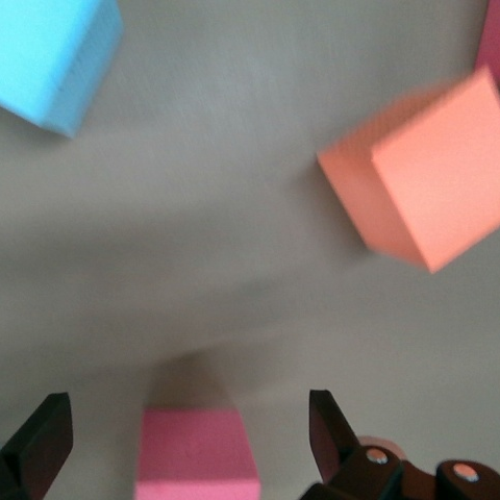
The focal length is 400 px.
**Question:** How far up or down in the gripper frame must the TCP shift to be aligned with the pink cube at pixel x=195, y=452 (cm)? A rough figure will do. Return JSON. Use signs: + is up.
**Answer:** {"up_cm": -5}

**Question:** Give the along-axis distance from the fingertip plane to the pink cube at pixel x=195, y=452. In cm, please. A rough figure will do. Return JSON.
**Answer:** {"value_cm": 4}

